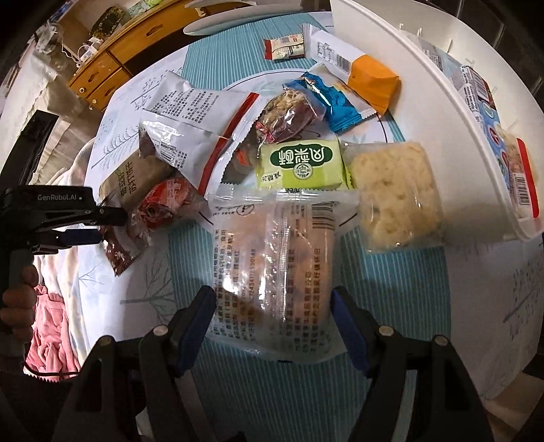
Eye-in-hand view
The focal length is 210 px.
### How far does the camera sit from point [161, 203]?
14.5cm.

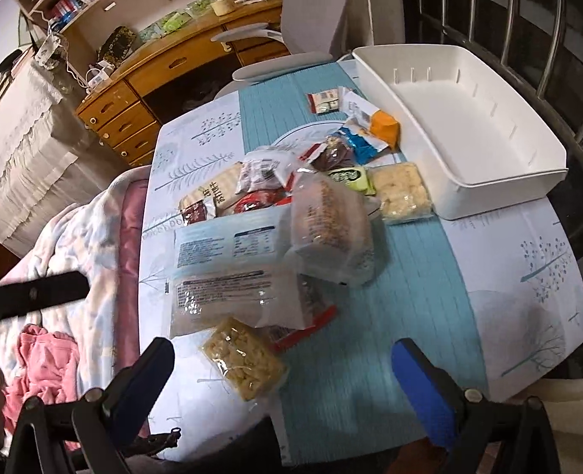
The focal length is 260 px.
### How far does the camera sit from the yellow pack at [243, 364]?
22.2cm.

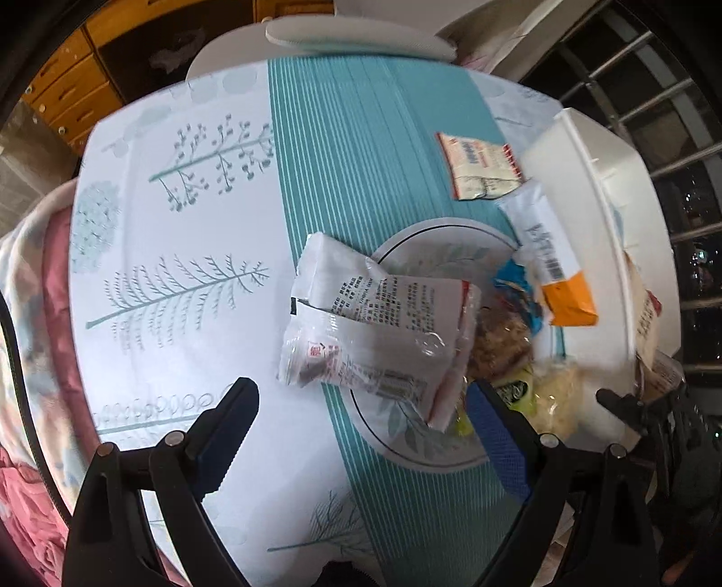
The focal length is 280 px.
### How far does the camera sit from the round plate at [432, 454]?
18.8cm.

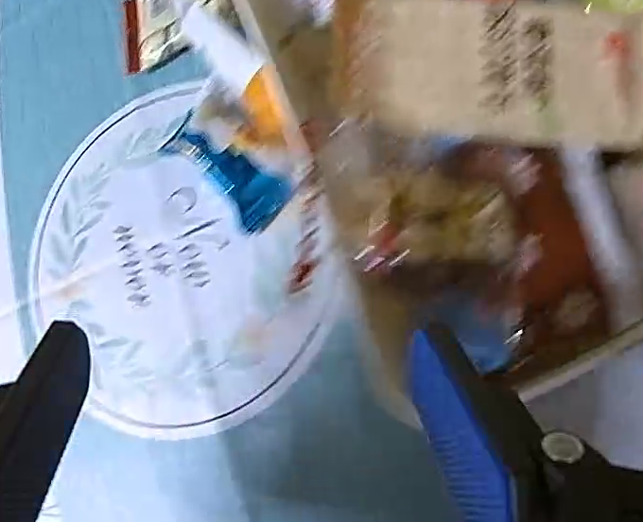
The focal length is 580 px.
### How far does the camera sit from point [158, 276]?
30.9cm.

